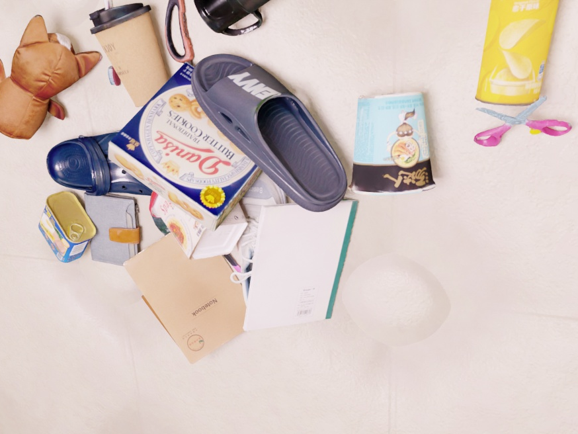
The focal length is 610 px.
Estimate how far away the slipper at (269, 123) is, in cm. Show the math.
Edges: (199, 61), (343, 197)
Real size parallel to the image plane ≈ 26.1 cm
Apparent size = √((343 − 199)² + (197 − 61)²) = 198 px
Depth = focal length × real size ÷ apparent size = 610 × 26.1 ÷ 198 = 80.4 cm
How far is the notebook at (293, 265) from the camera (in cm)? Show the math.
Edges: (294, 203), (274, 328)
Real size parallel to the image plane ≈ 18.5 cm
Apparent size = √((294 − 274)² + (328 − 203)²) = 127 px
Depth = focal length × real size ÷ apparent size = 610 × 18.5 ÷ 127 = 88.9 cm
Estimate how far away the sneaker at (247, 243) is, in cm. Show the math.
Edges: (262, 173), (245, 300)
Real size parallel to the image plane ≈ 19.4 cm
Apparent size = √((262 − 245)² + (300 − 173)²) = 128 px
Depth = focal length × real size ÷ apparent size = 610 × 19.4 ÷ 128 = 92.5 cm
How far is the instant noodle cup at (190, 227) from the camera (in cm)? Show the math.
Edges: (149, 210), (247, 222)
Real size parallel to the image plane ≈ 14.5 cm
Apparent size = √((247 − 149)² + (222 − 210)²) = 99 px
Depth = focal length × real size ÷ apparent size = 610 × 14.5 ÷ 99 = 89.3 cm
